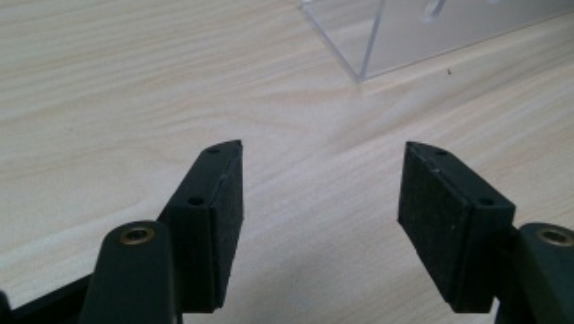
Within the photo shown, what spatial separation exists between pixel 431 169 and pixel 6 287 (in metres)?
0.146

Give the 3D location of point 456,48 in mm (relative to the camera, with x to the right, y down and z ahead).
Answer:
(95, -64, 215)

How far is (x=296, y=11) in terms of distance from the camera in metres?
0.228

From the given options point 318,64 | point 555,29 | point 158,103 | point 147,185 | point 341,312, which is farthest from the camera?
point 555,29

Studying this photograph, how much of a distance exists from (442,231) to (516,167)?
0.117 m

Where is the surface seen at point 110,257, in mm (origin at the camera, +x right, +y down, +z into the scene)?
(-31, 17, 67)

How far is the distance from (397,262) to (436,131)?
0.072 meters

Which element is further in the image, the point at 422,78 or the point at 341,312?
the point at 422,78

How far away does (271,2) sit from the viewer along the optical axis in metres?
0.231

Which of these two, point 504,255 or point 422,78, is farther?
point 422,78

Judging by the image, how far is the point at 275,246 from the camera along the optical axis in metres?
0.149

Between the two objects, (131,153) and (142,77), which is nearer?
(131,153)

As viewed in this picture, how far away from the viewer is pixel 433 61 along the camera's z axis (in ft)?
0.694

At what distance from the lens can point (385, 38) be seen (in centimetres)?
17.5

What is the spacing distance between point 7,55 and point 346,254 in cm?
19.0

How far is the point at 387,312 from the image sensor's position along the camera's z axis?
0.449 ft

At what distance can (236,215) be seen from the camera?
102mm

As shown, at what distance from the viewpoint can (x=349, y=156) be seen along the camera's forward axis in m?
0.174

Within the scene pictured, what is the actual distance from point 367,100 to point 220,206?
0.130 meters

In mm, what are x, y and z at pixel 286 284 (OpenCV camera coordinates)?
(0, 45, 141)

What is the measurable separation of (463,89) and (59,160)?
0.196 m

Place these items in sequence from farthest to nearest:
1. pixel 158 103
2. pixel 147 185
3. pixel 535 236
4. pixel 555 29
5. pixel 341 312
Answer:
pixel 555 29
pixel 158 103
pixel 147 185
pixel 341 312
pixel 535 236

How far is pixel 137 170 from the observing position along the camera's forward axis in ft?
0.537
